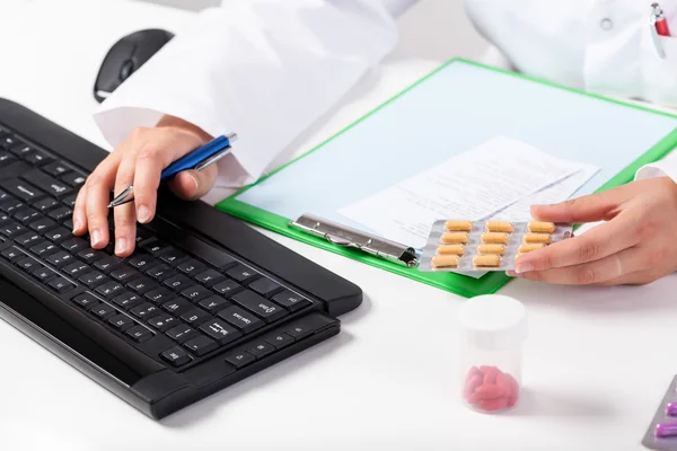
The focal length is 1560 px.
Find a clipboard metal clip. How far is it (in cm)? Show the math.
Position in the image: (357, 240)
Endpoints: (291, 221), (418, 259)
Span in pixels = √((418 - 291)² + (259 - 221)²) = 133 px
Physical span ≈ 10.4 cm
Depth = focal length × physical span / span in pixels = 1560 × 10.4 / 133 = 122.0 cm
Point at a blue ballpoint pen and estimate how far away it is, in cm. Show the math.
Position in the image: (186, 162)
Endpoints: (108, 205), (236, 138)
Span in pixels = √((236 - 108)² + (205 - 138)²) = 144 px
Physical span ≈ 12.2 cm
Depth = focal length × physical span / span in pixels = 1560 × 12.2 / 144 = 132.2 cm
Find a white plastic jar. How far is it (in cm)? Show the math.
Position in the image: (492, 352)
Endpoints: (490, 412), (493, 294)
Span in pixels = √((493 - 490)² + (412 - 294)²) = 118 px
Physical span ≈ 7.9 cm
Depth = focal length × physical span / span in pixels = 1560 × 7.9 / 118 = 104.4 cm
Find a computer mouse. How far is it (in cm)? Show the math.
Position in the image: (128, 59)
Endpoints: (94, 90), (163, 29)
Span in pixels = √((163 - 94)² + (90 - 29)²) = 92 px
Physical span ≈ 8.9 cm
Depth = focal length × physical span / span in pixels = 1560 × 8.9 / 92 = 150.9 cm
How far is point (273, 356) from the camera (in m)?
1.10
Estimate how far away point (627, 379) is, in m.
1.08
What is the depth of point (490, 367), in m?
1.05
